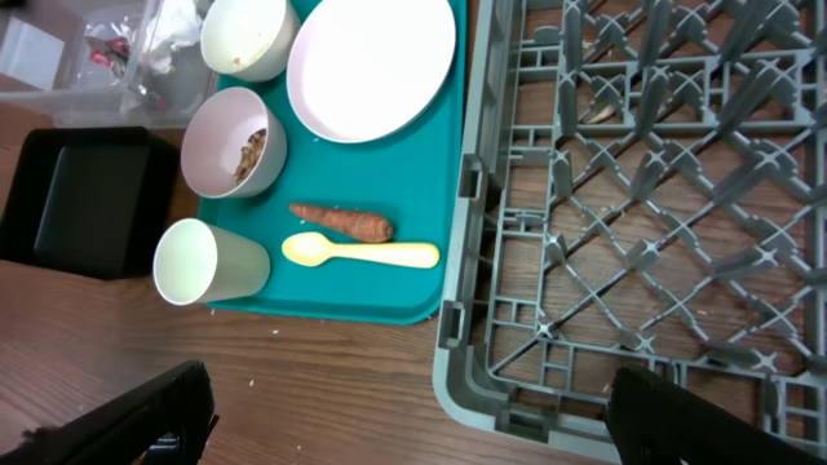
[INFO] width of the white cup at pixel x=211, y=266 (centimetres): 6.5
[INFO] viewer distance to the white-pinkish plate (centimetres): 43.4
